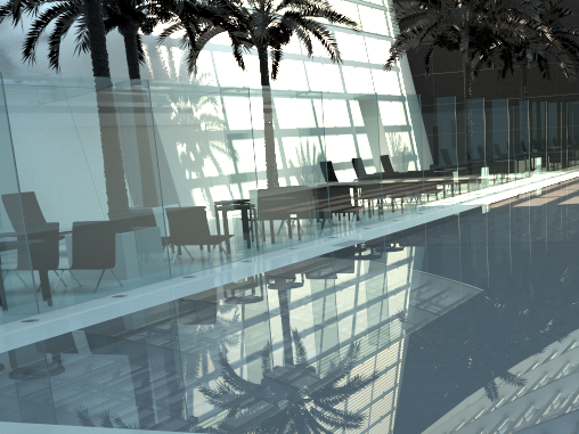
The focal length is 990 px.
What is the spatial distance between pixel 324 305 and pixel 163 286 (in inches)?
123

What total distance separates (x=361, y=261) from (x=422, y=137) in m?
9.76

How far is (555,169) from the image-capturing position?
3871 centimetres

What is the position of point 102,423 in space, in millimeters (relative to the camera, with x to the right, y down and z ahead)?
(-1294, 1397, 6793)

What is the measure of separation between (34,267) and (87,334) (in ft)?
5.55

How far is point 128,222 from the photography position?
44.4ft

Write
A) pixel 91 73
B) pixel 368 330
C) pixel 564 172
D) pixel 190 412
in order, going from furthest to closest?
pixel 564 172 > pixel 91 73 > pixel 368 330 > pixel 190 412

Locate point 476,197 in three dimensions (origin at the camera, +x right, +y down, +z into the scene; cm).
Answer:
(518, -54, 2805)

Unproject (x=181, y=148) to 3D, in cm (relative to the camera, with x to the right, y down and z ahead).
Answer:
(-151, -92, 1483)

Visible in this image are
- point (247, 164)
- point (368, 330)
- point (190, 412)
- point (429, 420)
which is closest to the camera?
point (429, 420)

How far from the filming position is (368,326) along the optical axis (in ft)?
32.0

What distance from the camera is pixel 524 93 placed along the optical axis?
39595 mm

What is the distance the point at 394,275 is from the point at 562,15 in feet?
90.1

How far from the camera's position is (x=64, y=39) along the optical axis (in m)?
23.8

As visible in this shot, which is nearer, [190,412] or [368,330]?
[190,412]

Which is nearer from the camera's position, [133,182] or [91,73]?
[133,182]

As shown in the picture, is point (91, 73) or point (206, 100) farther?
point (91, 73)

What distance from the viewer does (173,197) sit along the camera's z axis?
14.5 meters

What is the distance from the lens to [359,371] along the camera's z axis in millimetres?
7769

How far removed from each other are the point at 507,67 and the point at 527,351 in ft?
115

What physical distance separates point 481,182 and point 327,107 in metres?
10.8

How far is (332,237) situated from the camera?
745 inches

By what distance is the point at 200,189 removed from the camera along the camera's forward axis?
15.2 m
